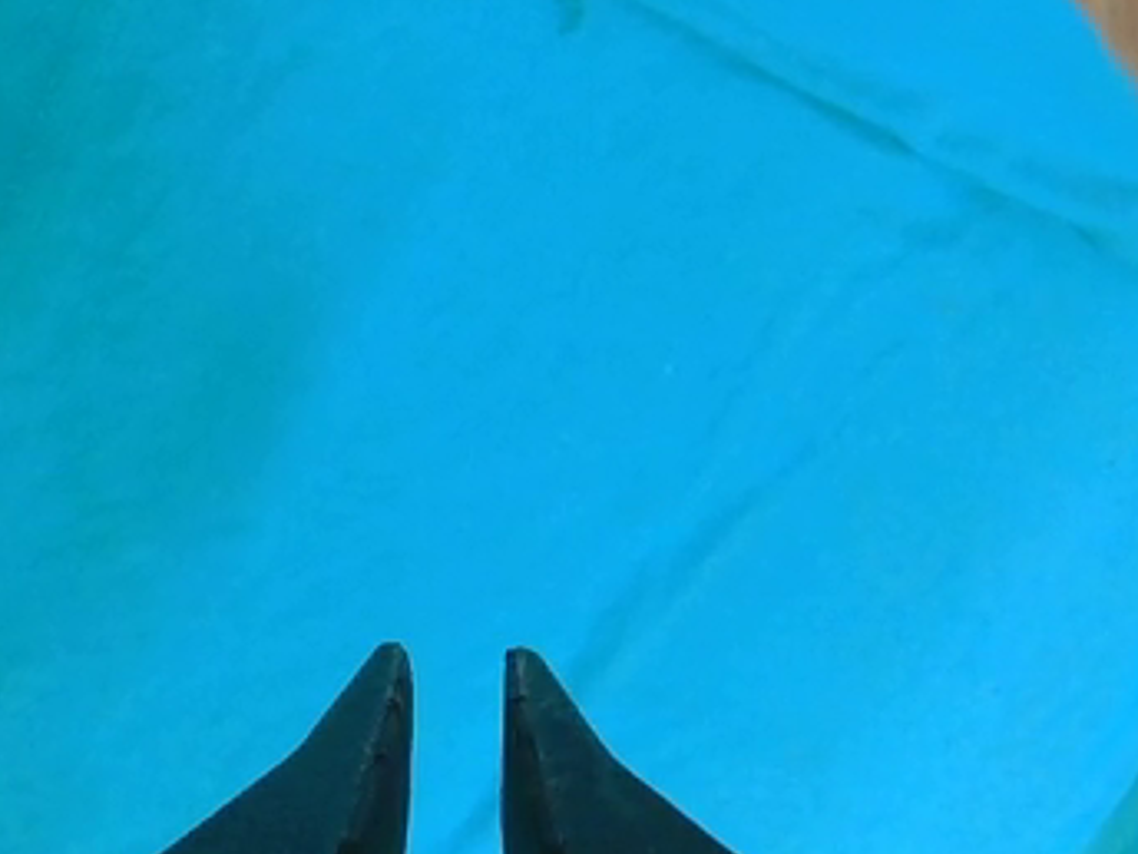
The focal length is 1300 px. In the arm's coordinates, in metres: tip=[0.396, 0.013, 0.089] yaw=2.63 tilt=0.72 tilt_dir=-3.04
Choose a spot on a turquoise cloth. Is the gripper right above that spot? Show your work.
Turquoise cloth: at (487, 183)
Going straight down, the gripper lands at: (170, 452)
Error right in the picture ≈ 0.061 m
Error up in the picture ≈ 0.035 m
Picture right, in the arm's axes = (cos(yaw), sin(yaw)) = (cos(2.63), sin(2.63)) = (-0.872, 0.490)
Picture up, in the arm's axes = (-sin(yaw), cos(yaw)) = (-0.490, -0.872)
Move = error right × picture right + error up × picture up = 0.061 × (-0.872, 0.490) + 0.035 × (-0.490, -0.872) = (-0.070, -0.001) m
New position = tip + move = (0.396, 0.013) + (-0.070, -0.001) = (0.326, 0.012) m
Length of the move = √((-0.070)² + (-0.001)²) = 0.070 m
Lined up (within 0.02 m)? 0.070 ≥ 0.02, so no
